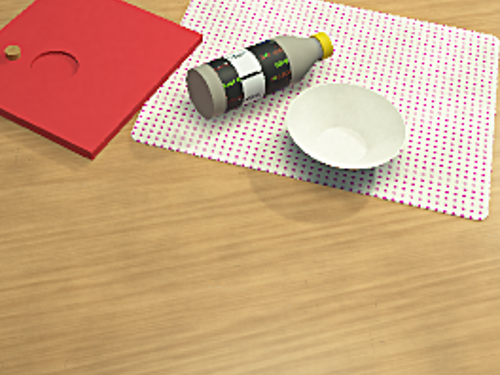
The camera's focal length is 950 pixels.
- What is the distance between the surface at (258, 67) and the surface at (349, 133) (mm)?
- 117mm
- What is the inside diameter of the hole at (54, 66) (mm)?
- 52mm
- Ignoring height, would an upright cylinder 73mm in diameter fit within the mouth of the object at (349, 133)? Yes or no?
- yes
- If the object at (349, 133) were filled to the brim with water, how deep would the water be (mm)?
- 31mm
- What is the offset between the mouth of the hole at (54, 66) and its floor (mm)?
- 5mm
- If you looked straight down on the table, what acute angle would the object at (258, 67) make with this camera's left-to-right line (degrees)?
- 33°
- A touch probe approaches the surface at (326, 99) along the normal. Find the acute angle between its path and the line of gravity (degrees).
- 43°
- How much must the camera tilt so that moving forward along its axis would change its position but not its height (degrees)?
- 49°
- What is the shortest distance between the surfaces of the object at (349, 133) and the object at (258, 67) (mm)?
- 25mm
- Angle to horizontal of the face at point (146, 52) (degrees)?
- 0°
